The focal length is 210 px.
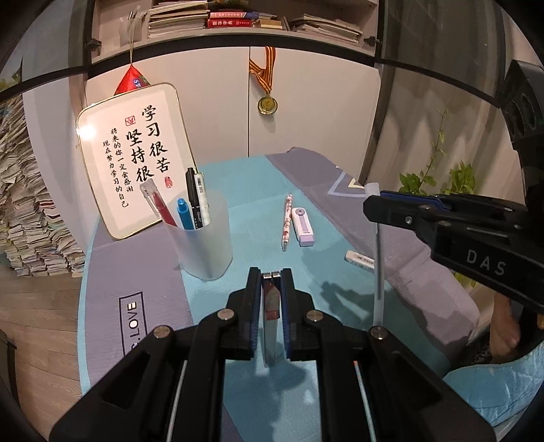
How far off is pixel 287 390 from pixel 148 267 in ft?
0.794

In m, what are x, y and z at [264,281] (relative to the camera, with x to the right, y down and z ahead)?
(-0.005, 0.034, 0.118)

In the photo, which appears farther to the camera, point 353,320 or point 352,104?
point 352,104

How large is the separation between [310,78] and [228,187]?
48.3cm

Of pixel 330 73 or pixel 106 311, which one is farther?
pixel 330 73

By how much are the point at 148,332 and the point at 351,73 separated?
888mm

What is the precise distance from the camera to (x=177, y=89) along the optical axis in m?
0.462

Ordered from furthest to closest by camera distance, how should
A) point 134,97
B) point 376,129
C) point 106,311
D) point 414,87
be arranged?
point 376,129, point 414,87, point 134,97, point 106,311

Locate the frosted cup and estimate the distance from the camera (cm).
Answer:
[204, 238], 20.4 cm

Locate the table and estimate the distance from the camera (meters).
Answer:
(238, 176), 0.443 meters

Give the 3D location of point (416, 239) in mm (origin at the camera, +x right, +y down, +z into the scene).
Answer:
(271, 33, 325)

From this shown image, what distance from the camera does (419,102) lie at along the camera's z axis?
1.860ft

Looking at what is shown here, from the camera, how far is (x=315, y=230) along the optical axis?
335 mm

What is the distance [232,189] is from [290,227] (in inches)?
5.84

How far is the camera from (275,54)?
1.574 ft

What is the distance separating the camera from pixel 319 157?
1.796 ft

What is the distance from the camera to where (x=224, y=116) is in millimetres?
573

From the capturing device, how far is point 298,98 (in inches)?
23.75

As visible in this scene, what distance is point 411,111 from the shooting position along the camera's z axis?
62.0 centimetres
